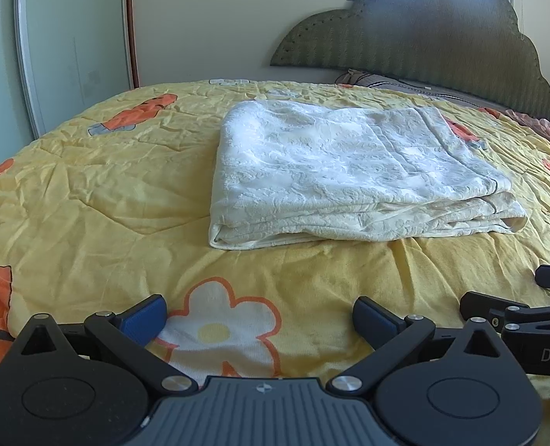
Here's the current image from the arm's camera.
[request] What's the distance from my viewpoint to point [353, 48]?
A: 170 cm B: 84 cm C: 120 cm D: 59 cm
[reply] C: 120 cm
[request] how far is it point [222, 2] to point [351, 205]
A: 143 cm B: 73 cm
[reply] A: 143 cm
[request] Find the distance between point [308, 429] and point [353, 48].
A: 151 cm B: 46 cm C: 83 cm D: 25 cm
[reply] A: 151 cm
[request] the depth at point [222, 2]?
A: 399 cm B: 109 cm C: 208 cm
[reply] B: 109 cm
